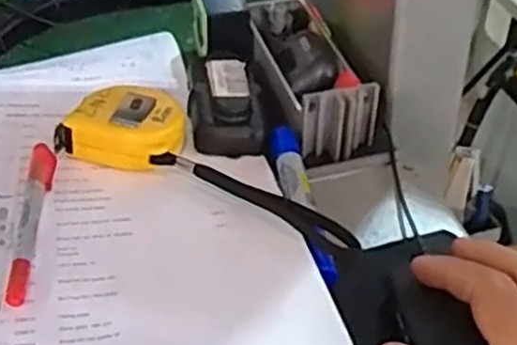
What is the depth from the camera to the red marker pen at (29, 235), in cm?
41.1
